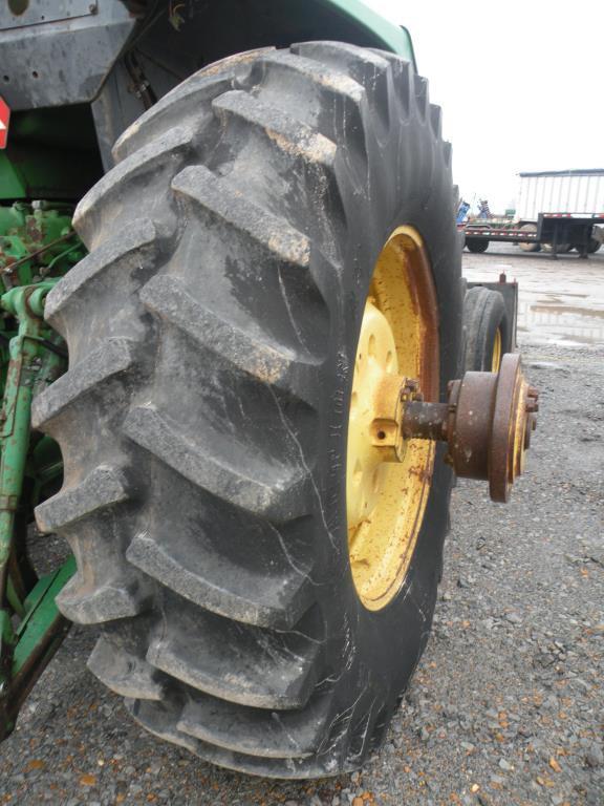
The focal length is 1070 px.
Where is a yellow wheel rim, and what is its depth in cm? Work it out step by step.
Pixel: (371, 466)
Edges: (374, 608), (406, 227)
Apparent span = √((406 − 374)² + (608 − 227)²) = 382 px
True span ≈ 100.0 cm
Distance from the camera = focal length × true span / apparent span = 1070 × 100.0 / 382 = 280.1 cm
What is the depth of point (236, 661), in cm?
203.4
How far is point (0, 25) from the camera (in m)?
2.48
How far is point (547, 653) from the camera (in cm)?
293.8
